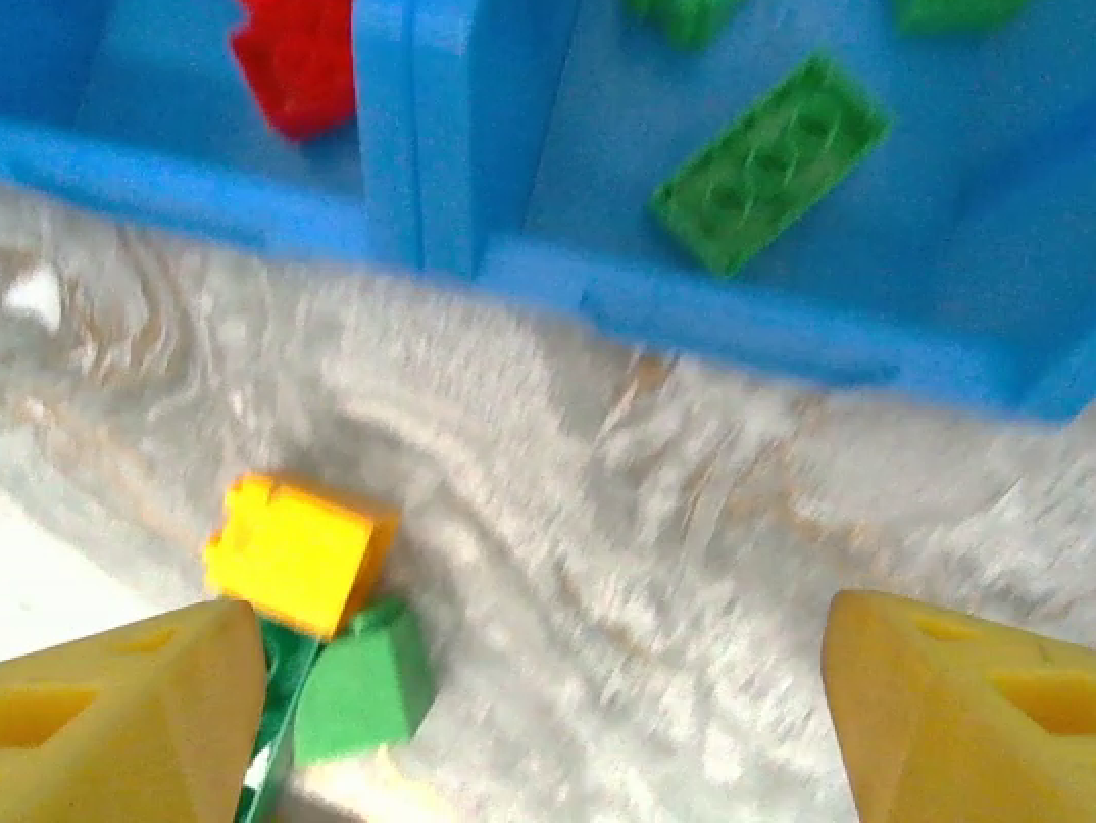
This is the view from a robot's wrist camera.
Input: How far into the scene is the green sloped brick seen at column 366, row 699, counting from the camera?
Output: 206 millimeters.
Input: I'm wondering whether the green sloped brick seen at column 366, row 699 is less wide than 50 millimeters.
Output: Yes.
